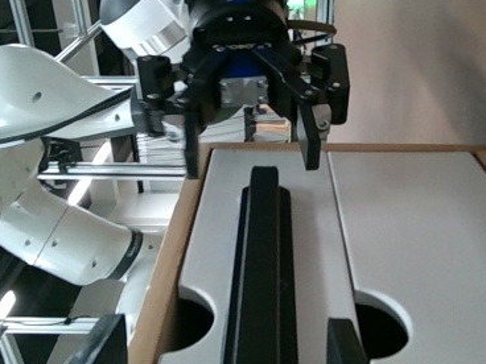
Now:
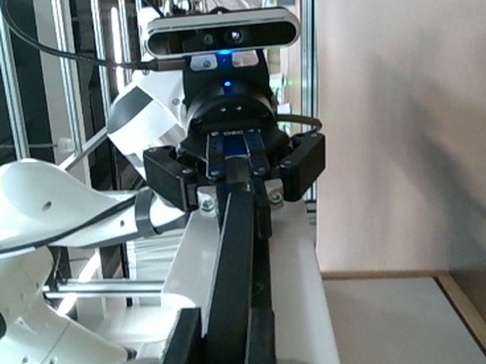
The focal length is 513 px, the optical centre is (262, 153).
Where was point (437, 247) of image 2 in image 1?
[475, 121]
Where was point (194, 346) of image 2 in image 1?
on the gripper
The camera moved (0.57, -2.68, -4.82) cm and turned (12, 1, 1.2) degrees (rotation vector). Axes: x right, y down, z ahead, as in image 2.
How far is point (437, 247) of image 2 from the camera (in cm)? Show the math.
In image 1: (475, 121)
Lens distortion: small
Without the rotation = (475, 121) rotated by (-12, -1, -1.2) degrees = (467, 224)
Disparity in x = 467 - 437 = 30 px
Pixels from centre = 467 - 262 = 205 px
Depth = (focal length * move right - pixels from centre * move ahead) / disparity = (513 * 0.57 - 205 * (-4.82)) / 30 = (292.41 - (-988.1)) / 30 = 1280.51 / 30 = 42.7 cm
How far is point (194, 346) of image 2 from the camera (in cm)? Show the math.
In image 1: it moves with the camera, so can't triangulate
Estimated depth ~ 14.5 cm
